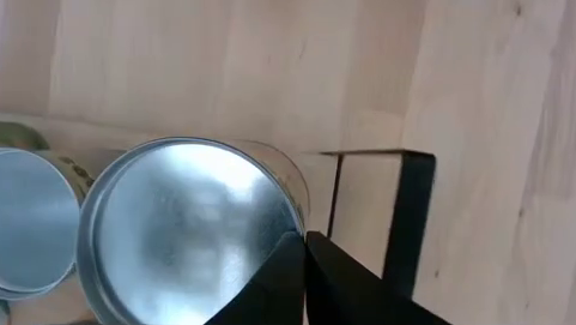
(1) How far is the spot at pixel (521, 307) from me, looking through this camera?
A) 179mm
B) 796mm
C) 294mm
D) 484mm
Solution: C)
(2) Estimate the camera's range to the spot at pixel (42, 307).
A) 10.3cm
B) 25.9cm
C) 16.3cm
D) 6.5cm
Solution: B)
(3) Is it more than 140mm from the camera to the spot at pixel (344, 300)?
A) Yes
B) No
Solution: B)
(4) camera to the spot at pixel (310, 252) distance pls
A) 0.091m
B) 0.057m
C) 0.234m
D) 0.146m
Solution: A)
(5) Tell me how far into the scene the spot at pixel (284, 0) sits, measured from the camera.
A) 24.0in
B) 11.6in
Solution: B)
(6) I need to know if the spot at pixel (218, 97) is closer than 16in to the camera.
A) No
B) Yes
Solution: B)
